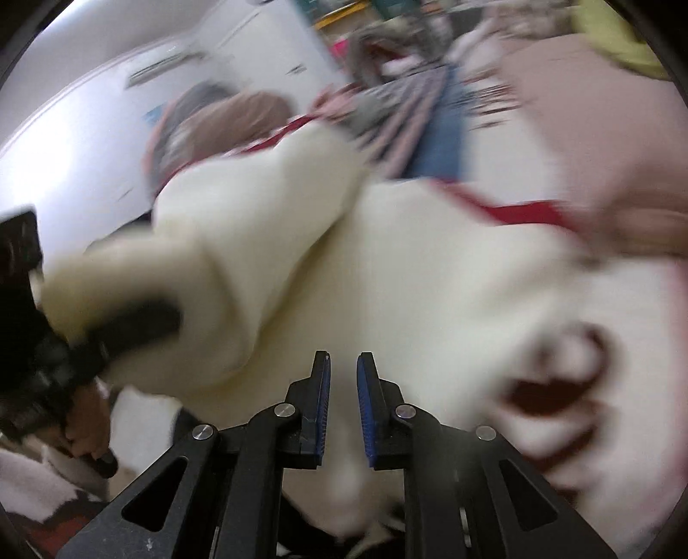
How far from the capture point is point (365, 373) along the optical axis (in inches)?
3.78

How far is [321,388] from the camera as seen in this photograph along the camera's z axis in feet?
0.29

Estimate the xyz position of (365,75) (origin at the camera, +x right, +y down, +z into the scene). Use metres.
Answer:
(0.207, -1.599, 1.463)

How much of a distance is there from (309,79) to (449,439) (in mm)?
3453

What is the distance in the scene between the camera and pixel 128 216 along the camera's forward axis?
171.4 centimetres

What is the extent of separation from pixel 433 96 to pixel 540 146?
1.498 feet

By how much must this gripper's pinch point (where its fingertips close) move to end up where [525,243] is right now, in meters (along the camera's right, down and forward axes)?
(0.117, -0.068, 0.005)

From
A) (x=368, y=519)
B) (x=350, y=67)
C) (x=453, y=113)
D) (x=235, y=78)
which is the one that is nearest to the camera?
(x=368, y=519)

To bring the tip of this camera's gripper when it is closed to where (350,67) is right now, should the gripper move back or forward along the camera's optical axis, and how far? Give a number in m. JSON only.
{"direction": "forward", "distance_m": 1.330}

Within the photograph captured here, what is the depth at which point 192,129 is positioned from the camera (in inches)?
25.18

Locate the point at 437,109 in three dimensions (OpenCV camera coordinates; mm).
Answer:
(210, -384, 430)

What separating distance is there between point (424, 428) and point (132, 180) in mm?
2714

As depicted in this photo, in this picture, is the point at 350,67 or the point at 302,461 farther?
the point at 350,67

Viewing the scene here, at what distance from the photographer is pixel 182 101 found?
2.274ft

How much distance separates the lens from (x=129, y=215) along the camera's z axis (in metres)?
1.71

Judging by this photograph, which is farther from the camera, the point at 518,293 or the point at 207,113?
the point at 207,113

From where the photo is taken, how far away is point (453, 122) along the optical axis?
0.35 meters

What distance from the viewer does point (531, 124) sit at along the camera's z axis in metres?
0.23

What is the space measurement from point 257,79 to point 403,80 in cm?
273.7

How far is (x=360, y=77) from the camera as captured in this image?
1.50 meters

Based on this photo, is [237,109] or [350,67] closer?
[237,109]

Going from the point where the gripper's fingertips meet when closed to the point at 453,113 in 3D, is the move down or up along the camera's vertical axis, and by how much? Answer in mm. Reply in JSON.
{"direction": "up", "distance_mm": 373}

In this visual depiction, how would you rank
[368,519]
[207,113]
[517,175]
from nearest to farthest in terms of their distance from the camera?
[368,519]
[517,175]
[207,113]

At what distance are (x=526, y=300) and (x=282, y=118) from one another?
0.95 meters

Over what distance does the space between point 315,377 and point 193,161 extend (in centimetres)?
87.3

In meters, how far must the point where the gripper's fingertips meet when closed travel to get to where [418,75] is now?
1.30

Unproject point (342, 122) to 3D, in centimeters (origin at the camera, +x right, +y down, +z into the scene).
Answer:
(1.1, -38.1, 50.7)
